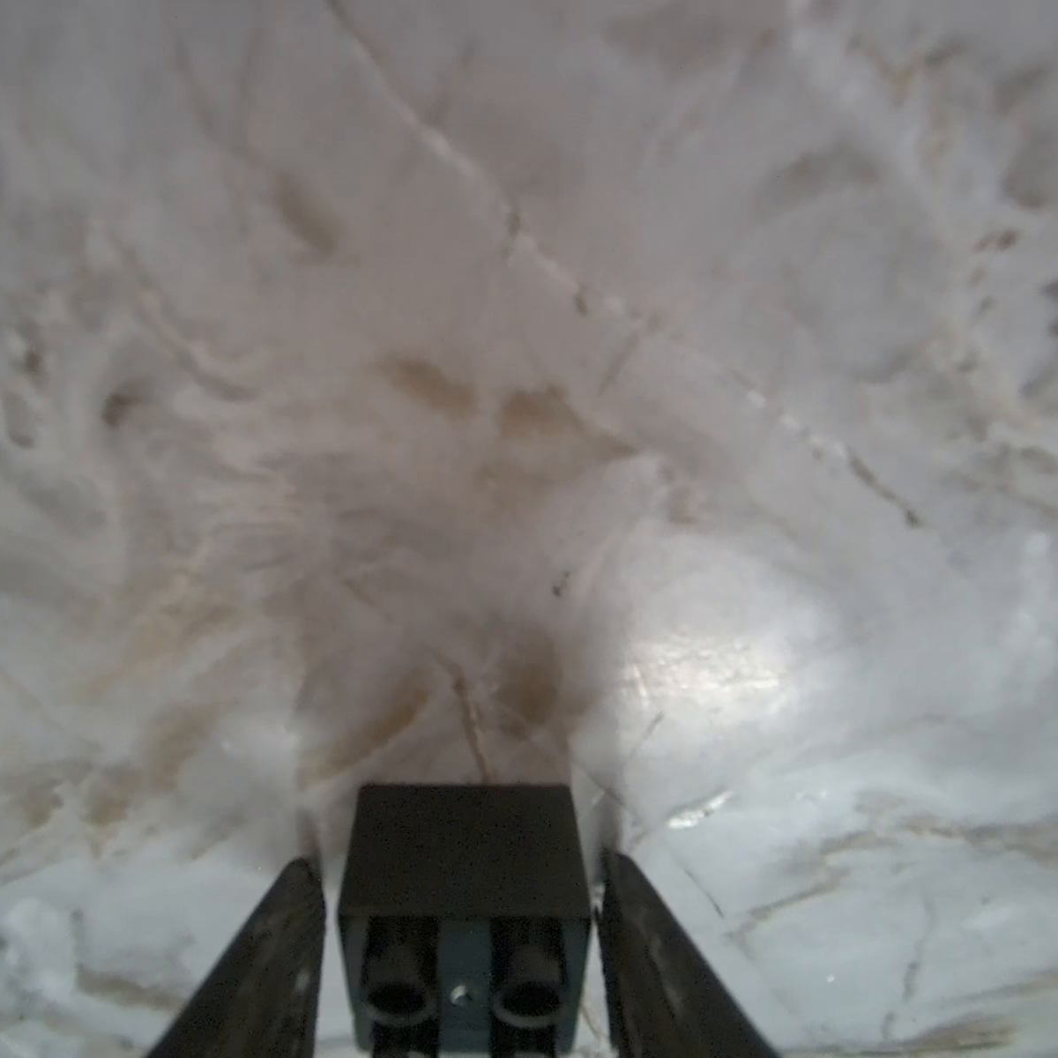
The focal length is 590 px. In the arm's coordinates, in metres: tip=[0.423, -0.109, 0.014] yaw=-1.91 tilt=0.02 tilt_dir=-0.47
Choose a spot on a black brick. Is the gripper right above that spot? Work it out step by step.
Black brick: pixel (466, 853)
Where the gripper would land: (464, 887)
Error right in the image ≈ 0.000 m
Error up in the image ≈ 0.018 m
Image right, in the arm's axes = (cos(yaw), sin(yaw)) = (cos(-1.91), sin(-1.91)) = (-0.333, -0.943)
Image up, in the arm's axes = (-sin(yaw), cos(yaw)) = (0.943, -0.333)
Move = error right * image right + error up * image up = 0.000 * (-0.333, -0.943) + 0.018 * (0.943, -0.333) = (0.017, -0.006) m
Goal = tip + move = (0.423, -0.109) + (0.017, -0.006) = (0.440, -0.115) m
Distance to move = sqrt(0.017^2 + (-0.006)^2) = 0.018 m
Lined up (within 0.02 m)? 0.018 < 0.02, so yes
